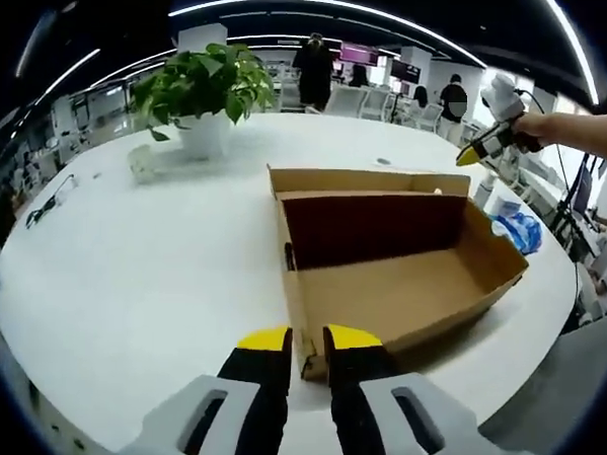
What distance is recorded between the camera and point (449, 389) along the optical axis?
0.444 ft

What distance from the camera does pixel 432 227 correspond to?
27.9cm

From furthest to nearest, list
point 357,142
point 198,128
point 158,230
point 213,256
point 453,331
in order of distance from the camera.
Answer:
point 357,142 → point 198,128 → point 158,230 → point 213,256 → point 453,331

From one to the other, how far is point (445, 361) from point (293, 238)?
0.749 feet

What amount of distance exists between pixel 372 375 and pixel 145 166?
0.548 meters

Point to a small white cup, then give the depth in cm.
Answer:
(140, 163), 37.3 cm

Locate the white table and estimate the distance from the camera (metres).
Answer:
(130, 285), 0.210 metres

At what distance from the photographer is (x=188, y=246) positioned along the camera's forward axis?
10.68 inches

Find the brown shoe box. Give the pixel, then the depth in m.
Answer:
(393, 290), 0.235 m

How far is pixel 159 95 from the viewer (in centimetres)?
30.6

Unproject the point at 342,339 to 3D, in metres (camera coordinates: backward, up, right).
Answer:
(-0.087, -0.051, 0.017)

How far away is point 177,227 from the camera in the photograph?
0.299 metres

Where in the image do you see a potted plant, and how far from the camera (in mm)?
(206, 87), 336 mm

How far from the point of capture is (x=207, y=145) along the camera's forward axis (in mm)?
464

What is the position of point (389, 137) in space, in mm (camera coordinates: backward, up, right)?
(-763, 368, 346)

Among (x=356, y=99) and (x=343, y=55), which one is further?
(x=343, y=55)

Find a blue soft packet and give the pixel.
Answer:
(520, 231)

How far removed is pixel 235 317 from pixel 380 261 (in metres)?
0.192

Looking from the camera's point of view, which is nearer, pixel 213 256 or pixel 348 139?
pixel 213 256

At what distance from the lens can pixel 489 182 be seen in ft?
1.016

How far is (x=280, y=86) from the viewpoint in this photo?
253.8 centimetres

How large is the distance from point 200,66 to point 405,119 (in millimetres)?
3252
